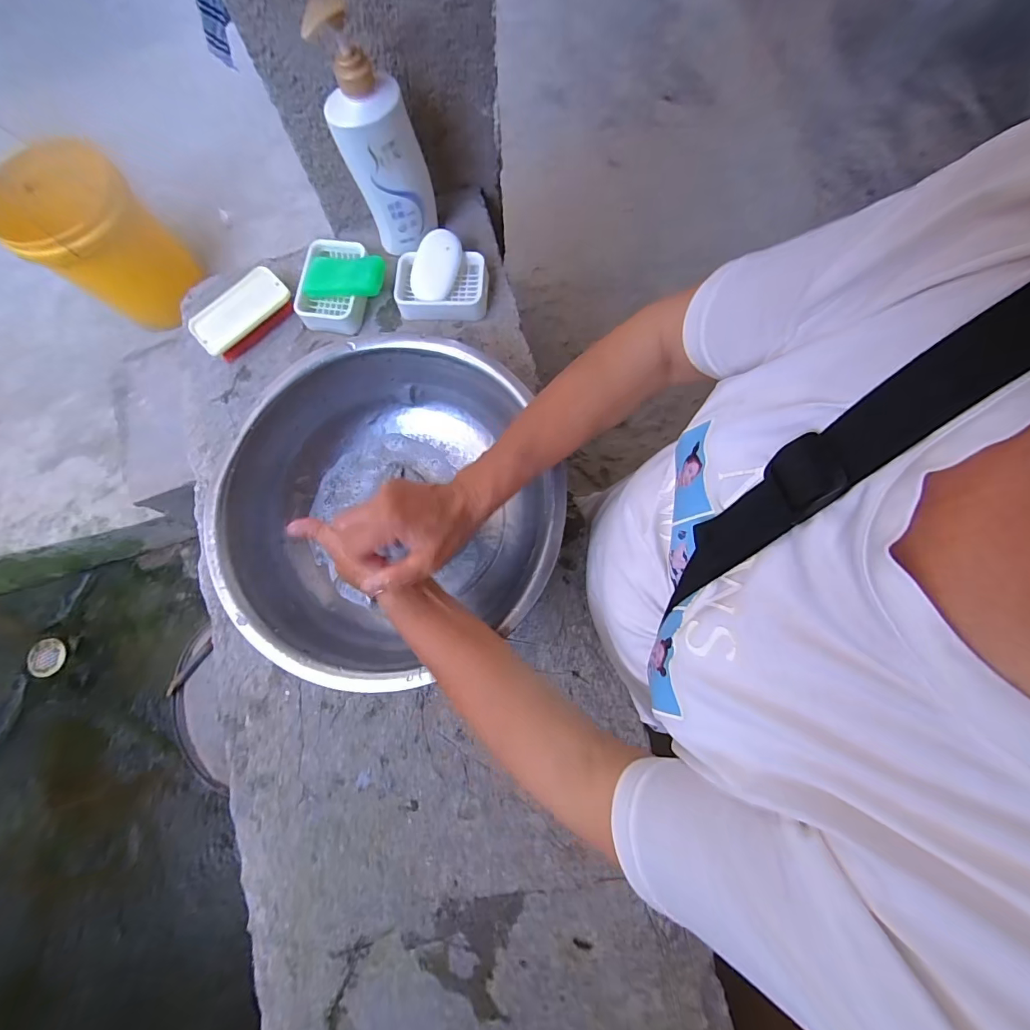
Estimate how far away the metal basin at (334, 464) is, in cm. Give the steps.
Opposite edges: (201, 517), (566, 517)
Real size across the line of sight ~ 40.9 cm
Apparent size = 566 - 201 = 365 px
Focal length ~ 440 px
Depth = focal length * real size / apparent size = 440 * 40.9 / 365 = 49.3 cm
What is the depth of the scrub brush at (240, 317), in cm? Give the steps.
Opposite edges: (201, 346), (282, 282)
Real size across the line of sight ~ 13.7 cm
Apparent size = sqrt((282 - 201)**2 + (346 - 282)**2) = 103 px
Depth = focal length * real size / apparent size = 440 * 13.7 / 103 = 58.5 cm
